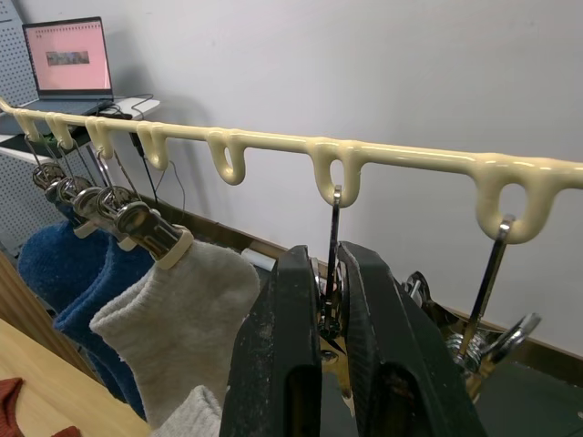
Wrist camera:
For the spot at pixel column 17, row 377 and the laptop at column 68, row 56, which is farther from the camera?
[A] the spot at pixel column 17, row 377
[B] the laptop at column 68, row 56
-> B
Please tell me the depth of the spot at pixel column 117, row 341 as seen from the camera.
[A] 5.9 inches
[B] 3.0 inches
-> A
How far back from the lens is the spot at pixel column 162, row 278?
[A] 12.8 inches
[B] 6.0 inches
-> B
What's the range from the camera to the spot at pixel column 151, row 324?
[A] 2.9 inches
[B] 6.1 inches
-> B
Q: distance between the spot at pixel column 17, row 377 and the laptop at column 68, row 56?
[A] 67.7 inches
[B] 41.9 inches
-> B
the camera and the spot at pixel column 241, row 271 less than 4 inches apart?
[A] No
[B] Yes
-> A
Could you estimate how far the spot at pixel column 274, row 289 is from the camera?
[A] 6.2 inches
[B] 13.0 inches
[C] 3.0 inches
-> C
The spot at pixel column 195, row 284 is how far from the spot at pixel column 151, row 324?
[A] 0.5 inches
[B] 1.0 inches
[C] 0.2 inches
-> B
